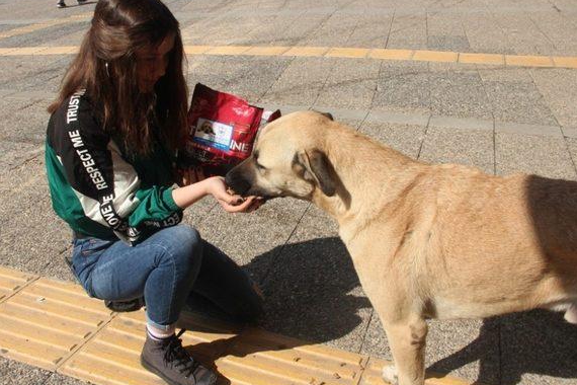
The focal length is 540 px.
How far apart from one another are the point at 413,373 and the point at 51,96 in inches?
277

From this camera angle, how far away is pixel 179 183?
11.0ft

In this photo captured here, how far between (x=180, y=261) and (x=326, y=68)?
19.6ft

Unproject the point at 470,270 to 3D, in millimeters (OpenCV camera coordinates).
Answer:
(861, 367, 2547)

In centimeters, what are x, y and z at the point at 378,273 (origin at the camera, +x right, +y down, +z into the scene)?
(44, 40, 264)

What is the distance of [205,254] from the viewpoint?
11.3ft

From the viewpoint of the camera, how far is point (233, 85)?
7818 mm

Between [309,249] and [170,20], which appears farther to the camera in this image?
[309,249]

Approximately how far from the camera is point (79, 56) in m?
2.88

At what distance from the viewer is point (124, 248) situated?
3.04 meters

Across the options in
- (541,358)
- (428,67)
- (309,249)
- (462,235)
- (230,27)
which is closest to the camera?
(462,235)

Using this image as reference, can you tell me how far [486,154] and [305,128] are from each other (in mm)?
3174

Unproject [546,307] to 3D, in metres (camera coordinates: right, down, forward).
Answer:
(1.23, 0.55, 2.57)

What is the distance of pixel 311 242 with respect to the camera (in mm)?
4226

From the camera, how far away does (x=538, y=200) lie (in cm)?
248

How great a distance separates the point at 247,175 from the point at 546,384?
1.94m

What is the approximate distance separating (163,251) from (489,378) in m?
1.89

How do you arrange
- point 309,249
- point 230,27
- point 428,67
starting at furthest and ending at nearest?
point 230,27
point 428,67
point 309,249

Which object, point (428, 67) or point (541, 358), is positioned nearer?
point (541, 358)

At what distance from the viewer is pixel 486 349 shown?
10.3 feet

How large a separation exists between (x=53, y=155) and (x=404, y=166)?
190cm

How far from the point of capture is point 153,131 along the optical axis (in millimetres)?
3094
